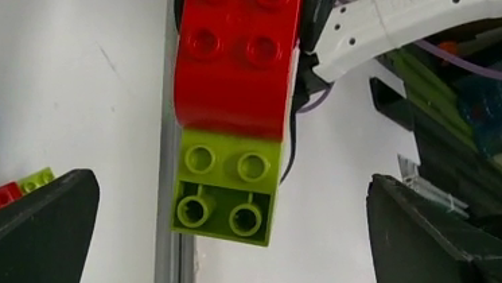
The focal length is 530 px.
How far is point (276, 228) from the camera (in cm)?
64.0
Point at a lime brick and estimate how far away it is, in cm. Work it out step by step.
Pixel: (226, 187)
Edge pixels: (219, 238), (233, 137)
Apparent size = √((233 - 219)² + (238 - 137)²) = 102 px
Actual size ≈ 3.1 cm
Distance = focal length × actual size / apparent size = 530 × 3.1 / 102 = 16.1 cm
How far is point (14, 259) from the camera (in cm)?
10.0
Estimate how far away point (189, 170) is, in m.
0.161
